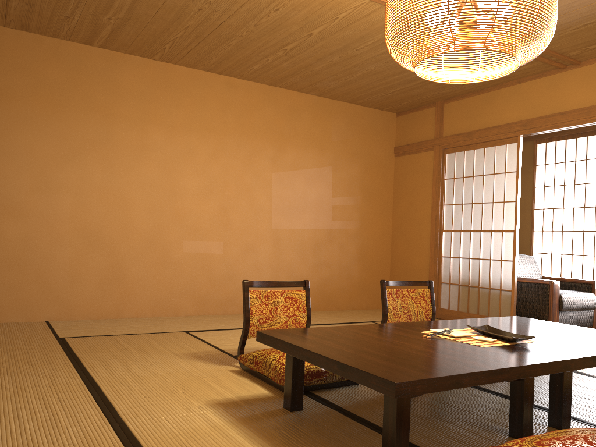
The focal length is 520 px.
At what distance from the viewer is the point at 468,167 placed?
9137mm

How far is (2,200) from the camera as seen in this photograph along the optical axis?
4359mm

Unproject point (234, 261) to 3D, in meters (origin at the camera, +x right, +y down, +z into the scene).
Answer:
(-0.67, 0.29, 5.47)

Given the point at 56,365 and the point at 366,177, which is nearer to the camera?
the point at 56,365

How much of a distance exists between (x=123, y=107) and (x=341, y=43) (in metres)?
2.12

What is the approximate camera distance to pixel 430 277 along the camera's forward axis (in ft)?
19.6

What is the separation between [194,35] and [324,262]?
9.49 feet

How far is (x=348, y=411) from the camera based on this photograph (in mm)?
2457

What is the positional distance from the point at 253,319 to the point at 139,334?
1402 mm

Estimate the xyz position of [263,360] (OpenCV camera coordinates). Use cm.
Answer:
(-19, 71, 288)

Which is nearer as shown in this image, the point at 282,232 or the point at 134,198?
the point at 134,198

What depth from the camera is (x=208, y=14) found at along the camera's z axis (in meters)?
3.94

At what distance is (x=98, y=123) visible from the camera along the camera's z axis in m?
4.75

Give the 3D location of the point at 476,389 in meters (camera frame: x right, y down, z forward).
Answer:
(1.02, 0.89, 2.95)

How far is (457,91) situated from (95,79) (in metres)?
3.67

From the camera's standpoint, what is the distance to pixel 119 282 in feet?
15.9

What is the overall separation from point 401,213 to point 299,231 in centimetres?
142

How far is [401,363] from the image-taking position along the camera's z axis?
6.35 feet

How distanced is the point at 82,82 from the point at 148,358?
2.74m

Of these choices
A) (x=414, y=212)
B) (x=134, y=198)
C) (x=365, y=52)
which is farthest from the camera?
(x=414, y=212)

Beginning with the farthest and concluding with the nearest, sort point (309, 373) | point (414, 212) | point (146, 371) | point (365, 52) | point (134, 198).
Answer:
point (414, 212) > point (134, 198) > point (365, 52) > point (146, 371) > point (309, 373)

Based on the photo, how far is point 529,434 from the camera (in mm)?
2190
